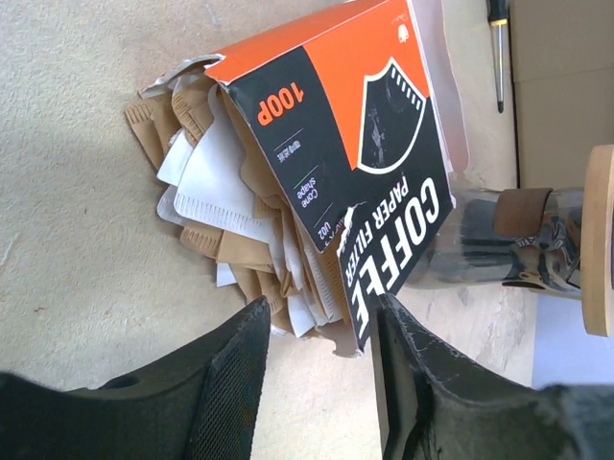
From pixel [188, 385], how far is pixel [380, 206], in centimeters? I'd say 14.3 cm.
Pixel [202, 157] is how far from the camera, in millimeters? Roughly 161 mm from the viewpoint.
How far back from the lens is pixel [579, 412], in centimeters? Somewhere near 3.0 cm.
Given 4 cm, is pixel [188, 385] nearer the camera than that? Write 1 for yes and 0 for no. 0
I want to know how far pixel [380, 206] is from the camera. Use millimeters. 198 mm or so.
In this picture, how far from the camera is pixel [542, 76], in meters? About 0.489 m from the camera.
